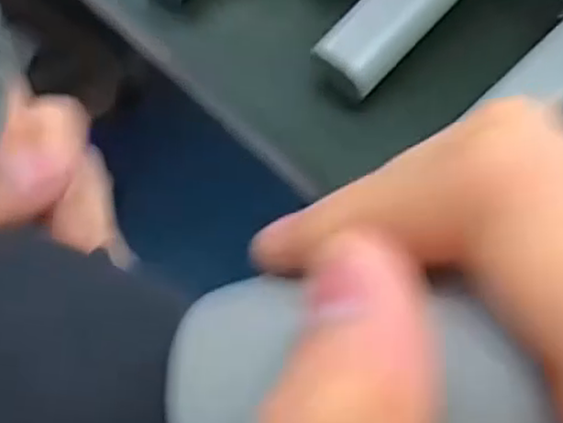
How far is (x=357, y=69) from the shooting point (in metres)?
0.317

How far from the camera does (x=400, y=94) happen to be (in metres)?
0.332

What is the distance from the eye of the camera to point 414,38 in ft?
1.097

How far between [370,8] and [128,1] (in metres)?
0.133

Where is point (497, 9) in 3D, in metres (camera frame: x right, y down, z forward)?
(0.107, -0.099, 0.351)

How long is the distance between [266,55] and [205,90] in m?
0.036

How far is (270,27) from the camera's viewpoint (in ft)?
1.202

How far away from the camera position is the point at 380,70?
32.4cm

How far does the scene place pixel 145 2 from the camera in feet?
1.238

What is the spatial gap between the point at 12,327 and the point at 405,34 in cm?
24.1

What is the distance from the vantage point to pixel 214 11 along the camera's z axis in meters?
0.372

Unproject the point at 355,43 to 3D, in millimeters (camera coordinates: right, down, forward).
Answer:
(33, -75, 321)

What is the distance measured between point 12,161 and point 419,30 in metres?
0.228

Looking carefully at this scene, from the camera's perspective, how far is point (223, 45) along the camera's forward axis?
37.0cm

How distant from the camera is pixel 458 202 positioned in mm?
89

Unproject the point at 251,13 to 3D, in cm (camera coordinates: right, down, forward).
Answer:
(-1.5, -10.2, 37.0)
